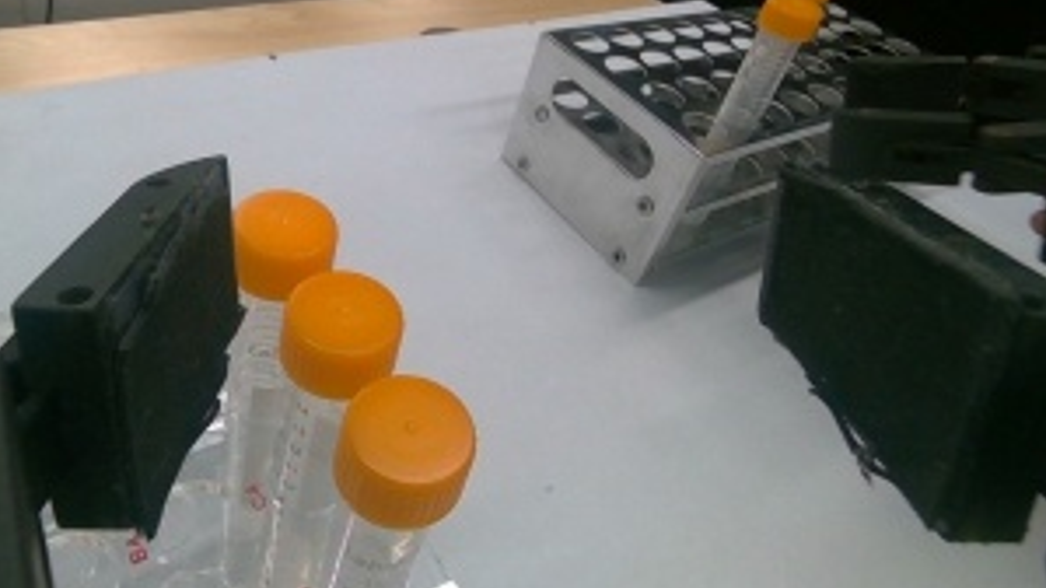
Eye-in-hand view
Operator: How wide is the orange cap at pixel (404, 449) where the fingers would close on it? Answer in centimetres.
Robot: 1.9
Operator: Camera distance of the perforated metal rack? Answer in centimetres.
Robot: 32.8
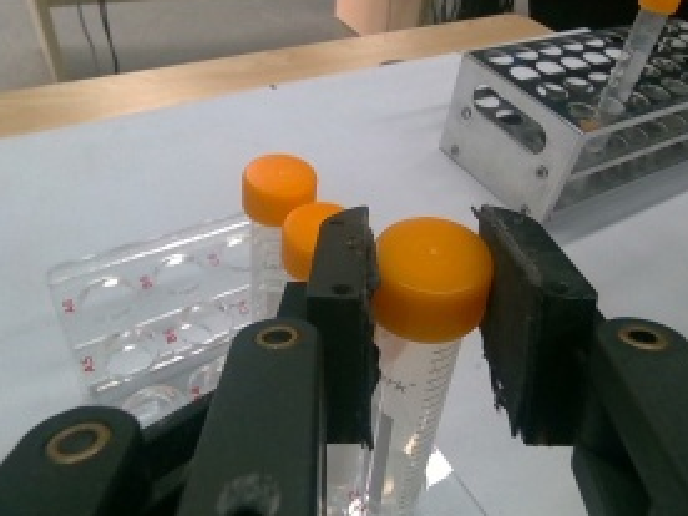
Operator: Camera distance of the perforated metal rack at pixel (547, 153)? Answer in centimetres.
Robot: 31.3
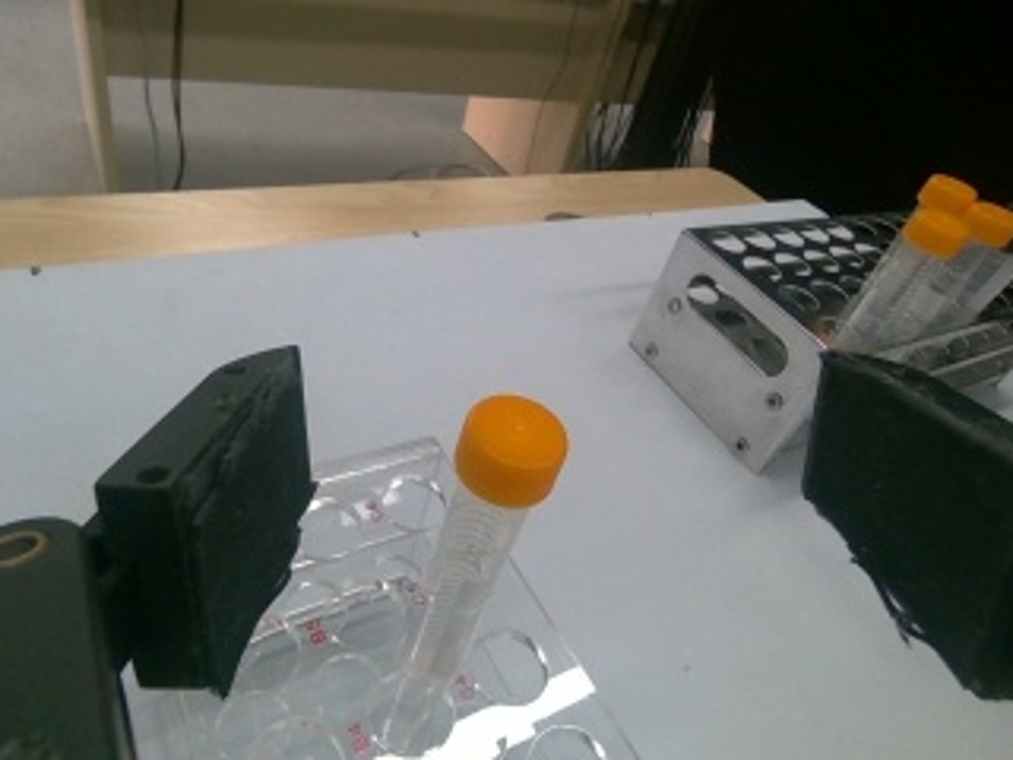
Operator: Camera distance of the orange cap at pixel (514, 435)? Answer in centimetres.
Robot: 13.1
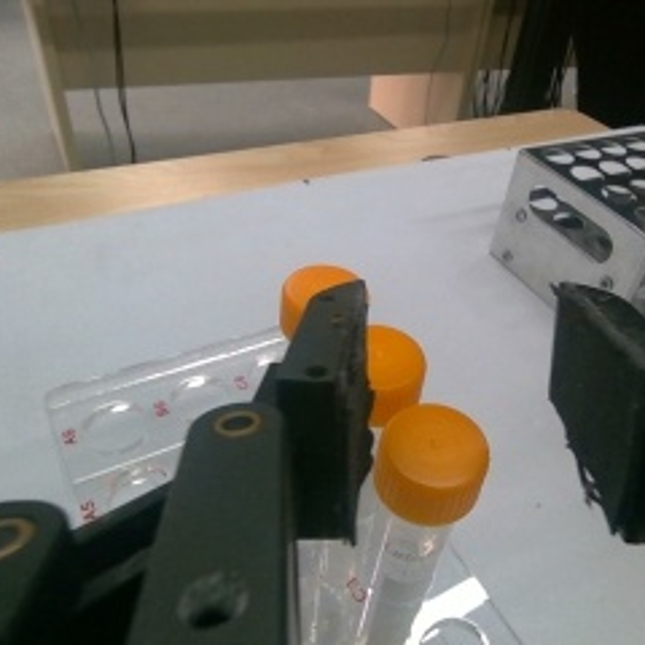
Operator: Camera distance of the orange cap at pixel (434, 458)? Answer in centimetres.
Robot: 10.5
